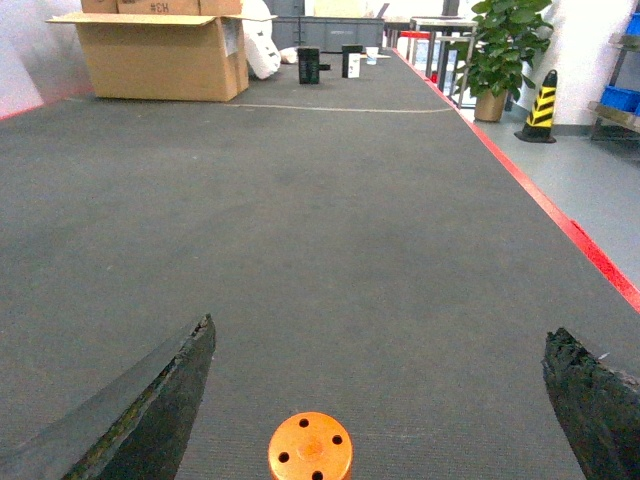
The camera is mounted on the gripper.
Work out how much the end effector should move sideways and vertically to point at the orange cap located at column 310, row 448.
18 mm to the left and 134 mm down
What forward advance puts the fingertips level with the orange cap located at column 310, row 448?
56 mm
